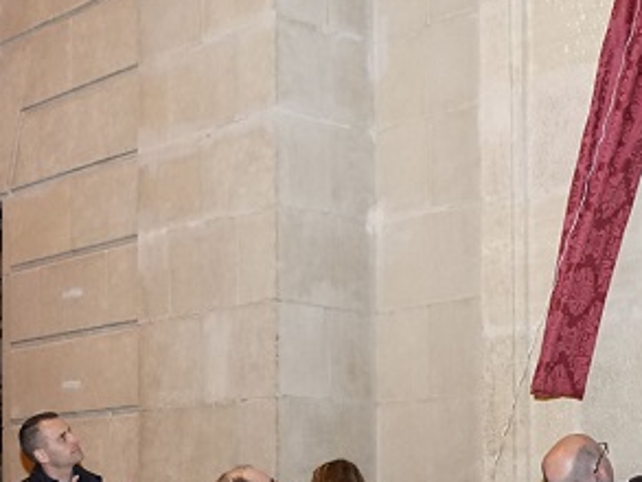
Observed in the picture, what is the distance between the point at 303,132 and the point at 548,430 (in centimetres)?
223

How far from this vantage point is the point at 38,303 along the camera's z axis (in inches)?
446

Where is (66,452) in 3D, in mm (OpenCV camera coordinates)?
(-1152, 959, 8088)

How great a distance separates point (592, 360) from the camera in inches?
324

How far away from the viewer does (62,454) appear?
808 cm

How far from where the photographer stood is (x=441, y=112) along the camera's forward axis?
963cm

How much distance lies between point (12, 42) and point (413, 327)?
12.4 ft

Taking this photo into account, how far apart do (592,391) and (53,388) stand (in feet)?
13.5

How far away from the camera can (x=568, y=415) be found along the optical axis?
8.32 m

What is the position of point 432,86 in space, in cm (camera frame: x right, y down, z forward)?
(60, -83, 970)

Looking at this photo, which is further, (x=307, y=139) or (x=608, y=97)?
(x=307, y=139)

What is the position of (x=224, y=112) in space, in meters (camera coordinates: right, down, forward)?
(-0.53, -0.70, 9.80)

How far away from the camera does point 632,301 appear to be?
811 centimetres

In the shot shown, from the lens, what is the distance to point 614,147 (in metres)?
8.02

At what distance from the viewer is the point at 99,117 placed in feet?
36.0

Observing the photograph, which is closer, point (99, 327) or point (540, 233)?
point (540, 233)

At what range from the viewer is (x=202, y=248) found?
987cm

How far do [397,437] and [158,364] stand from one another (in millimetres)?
1425

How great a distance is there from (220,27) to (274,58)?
0.50m

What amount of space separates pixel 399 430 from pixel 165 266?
1.63 meters

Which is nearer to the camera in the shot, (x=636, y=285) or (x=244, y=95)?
(x=636, y=285)
